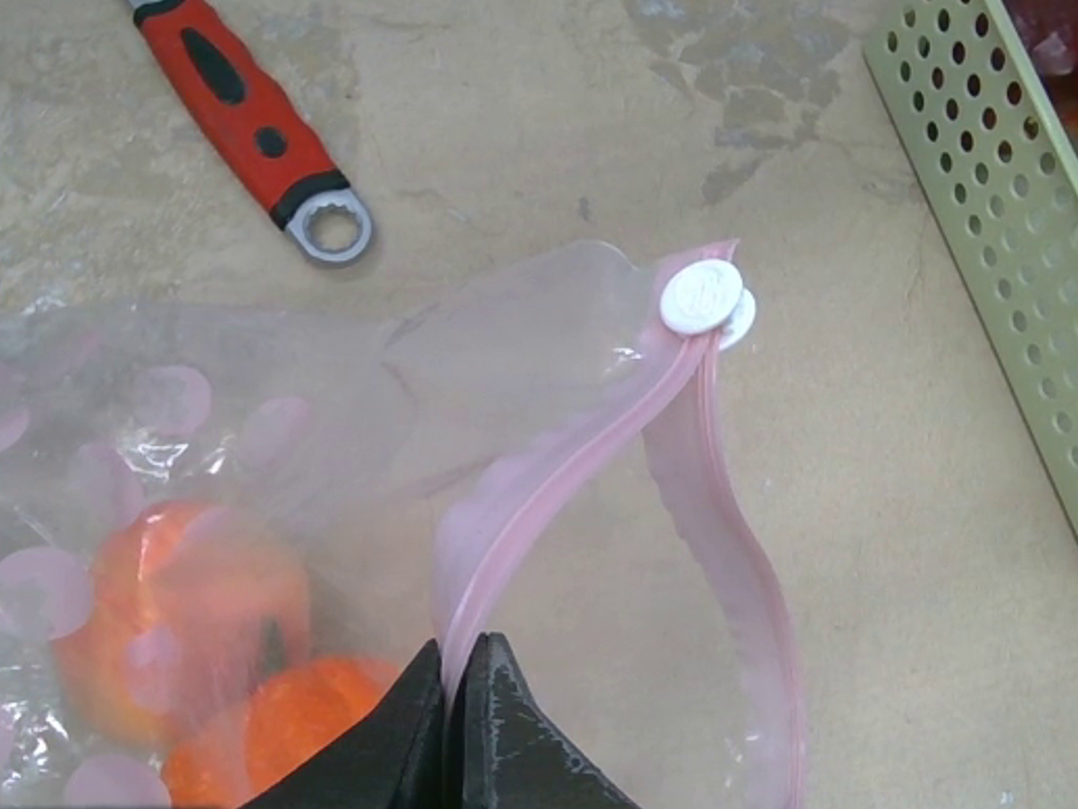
[request] If you guide a person sharing the camera's view toward the pale green basket at x=1076, y=303 by clock directions, with 12 straight ahead, is it closer to 9 o'clock or 3 o'clock?
[reply] 3 o'clock
[request] Bucketing x into two bins where bin 0 is the left half, which does the pumpkin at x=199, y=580 fall in, column 1 or column 0?
[reply] column 0
